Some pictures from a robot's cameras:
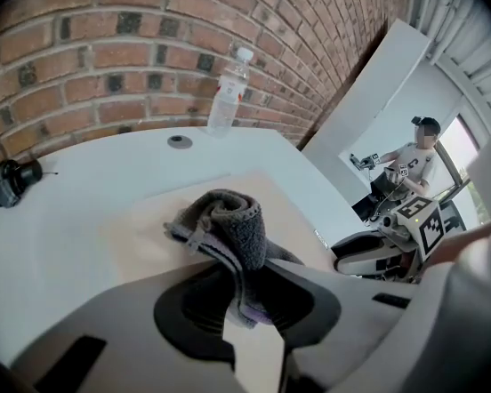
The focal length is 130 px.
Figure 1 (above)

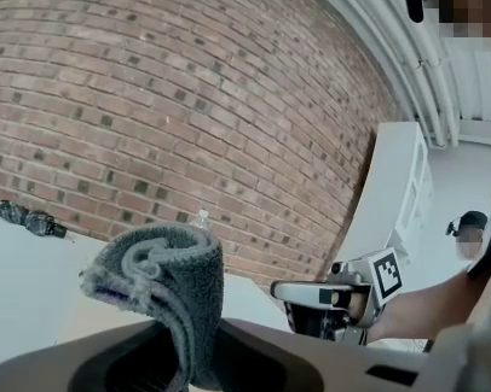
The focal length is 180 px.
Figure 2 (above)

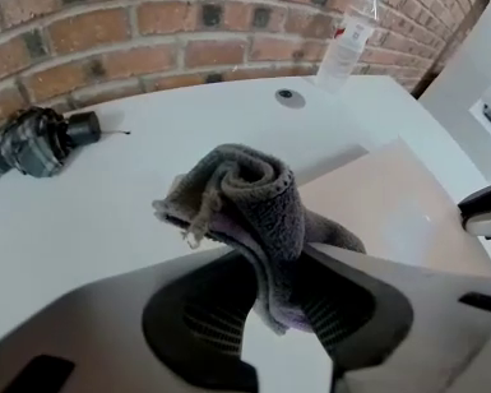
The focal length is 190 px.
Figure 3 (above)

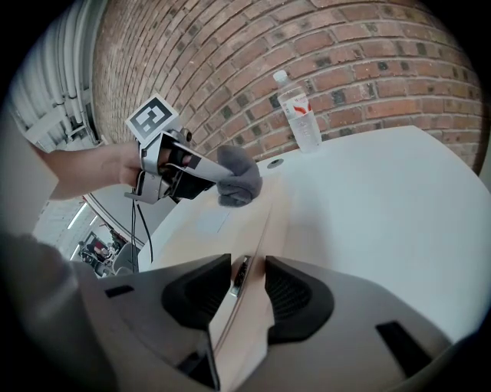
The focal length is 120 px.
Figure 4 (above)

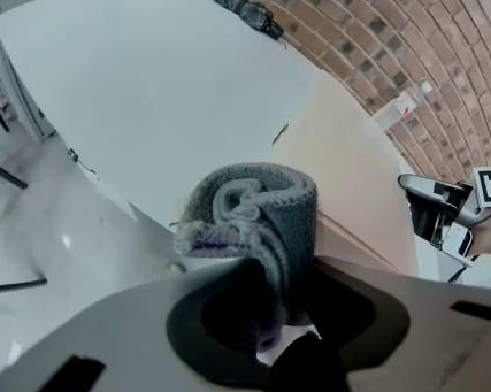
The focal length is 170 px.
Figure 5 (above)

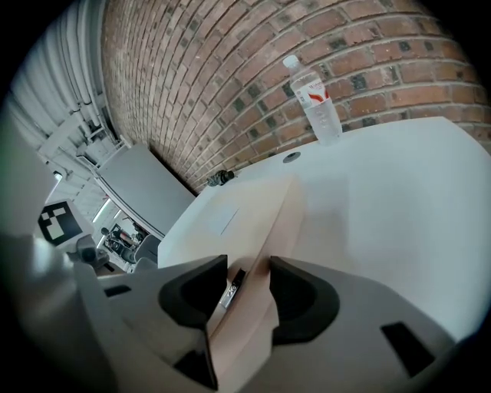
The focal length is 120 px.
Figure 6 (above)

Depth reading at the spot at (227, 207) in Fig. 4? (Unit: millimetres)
177 mm
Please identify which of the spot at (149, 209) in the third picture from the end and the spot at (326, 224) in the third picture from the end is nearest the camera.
the spot at (326, 224) in the third picture from the end
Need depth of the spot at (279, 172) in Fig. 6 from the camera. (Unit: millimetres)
316 mm
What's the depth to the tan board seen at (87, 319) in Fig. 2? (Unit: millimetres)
195 mm
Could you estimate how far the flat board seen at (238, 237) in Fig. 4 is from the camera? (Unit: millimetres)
129 mm
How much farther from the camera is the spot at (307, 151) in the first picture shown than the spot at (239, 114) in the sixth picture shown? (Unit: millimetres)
628 mm
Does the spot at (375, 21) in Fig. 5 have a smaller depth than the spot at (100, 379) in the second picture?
no
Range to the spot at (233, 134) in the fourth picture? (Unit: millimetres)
437 mm
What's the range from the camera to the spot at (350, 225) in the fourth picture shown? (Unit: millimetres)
121 mm
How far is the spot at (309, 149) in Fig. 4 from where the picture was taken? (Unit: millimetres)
290 mm
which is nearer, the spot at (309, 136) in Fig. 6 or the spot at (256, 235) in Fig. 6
the spot at (256, 235) in Fig. 6
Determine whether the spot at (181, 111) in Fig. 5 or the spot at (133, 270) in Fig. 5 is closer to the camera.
the spot at (133, 270) in Fig. 5
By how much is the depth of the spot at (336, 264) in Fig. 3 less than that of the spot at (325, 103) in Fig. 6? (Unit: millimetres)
97 mm
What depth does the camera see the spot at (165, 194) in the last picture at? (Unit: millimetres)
976 mm
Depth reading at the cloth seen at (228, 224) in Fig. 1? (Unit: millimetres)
79 mm
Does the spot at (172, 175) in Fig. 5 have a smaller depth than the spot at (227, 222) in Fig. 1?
no
